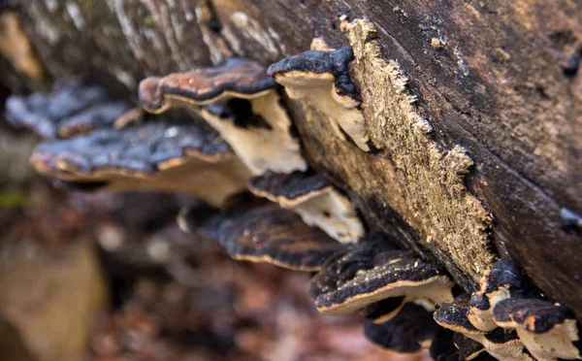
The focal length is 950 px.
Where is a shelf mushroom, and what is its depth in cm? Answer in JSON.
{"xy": [146, 160], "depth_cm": 44.3}
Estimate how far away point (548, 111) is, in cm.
28.8
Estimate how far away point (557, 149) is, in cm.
28.9
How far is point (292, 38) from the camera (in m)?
0.379
